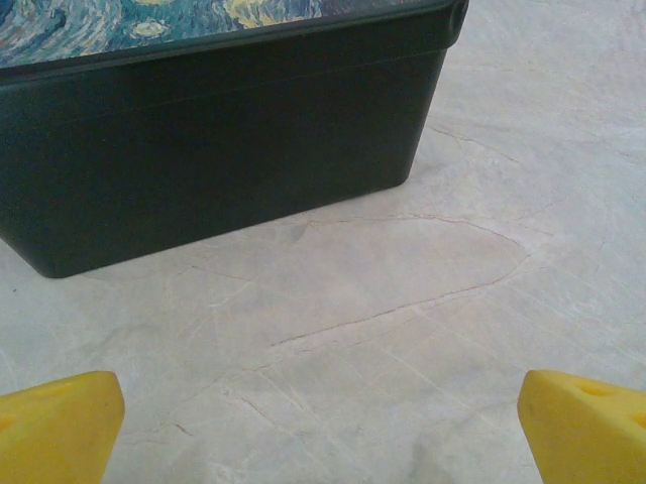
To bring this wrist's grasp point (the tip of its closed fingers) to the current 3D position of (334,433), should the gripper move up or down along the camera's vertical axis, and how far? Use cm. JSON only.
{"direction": "down", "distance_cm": 2.8}

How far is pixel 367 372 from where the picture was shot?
0.142 metres

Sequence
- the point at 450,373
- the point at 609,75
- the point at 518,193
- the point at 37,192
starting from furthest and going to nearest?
1. the point at 609,75
2. the point at 518,193
3. the point at 450,373
4. the point at 37,192

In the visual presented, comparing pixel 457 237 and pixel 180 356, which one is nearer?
pixel 180 356

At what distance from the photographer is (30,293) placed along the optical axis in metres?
0.155

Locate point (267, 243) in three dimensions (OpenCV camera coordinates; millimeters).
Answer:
(-21, 0, 173)

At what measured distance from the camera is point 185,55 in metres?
0.106

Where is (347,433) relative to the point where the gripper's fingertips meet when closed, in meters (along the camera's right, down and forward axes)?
(0.009, 0.028, 0.038)

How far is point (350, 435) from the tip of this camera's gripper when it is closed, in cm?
4.8

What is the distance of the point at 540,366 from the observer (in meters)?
0.145

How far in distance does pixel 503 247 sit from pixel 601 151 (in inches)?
3.83

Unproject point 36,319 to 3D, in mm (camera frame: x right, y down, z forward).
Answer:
(-107, 29, 150)

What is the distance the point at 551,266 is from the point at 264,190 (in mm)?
127

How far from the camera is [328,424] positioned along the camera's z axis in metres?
0.132

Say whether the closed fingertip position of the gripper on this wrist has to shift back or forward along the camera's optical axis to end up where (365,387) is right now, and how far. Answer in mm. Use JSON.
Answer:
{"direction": "forward", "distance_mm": 46}

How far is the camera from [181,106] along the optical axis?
0.384ft

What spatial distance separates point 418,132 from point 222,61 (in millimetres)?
91

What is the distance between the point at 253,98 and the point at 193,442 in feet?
0.367

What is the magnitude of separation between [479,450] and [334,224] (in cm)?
10.3

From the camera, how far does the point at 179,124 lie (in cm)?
12.2

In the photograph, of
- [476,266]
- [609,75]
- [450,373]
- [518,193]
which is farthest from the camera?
[609,75]

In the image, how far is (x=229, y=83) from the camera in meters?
0.117

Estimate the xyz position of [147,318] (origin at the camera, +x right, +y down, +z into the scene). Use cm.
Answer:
(-6.5, 2.9, 15.1)

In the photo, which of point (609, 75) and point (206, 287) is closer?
point (206, 287)

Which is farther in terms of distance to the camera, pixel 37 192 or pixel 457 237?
pixel 457 237

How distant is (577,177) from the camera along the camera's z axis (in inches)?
7.94

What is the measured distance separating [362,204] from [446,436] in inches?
4.02
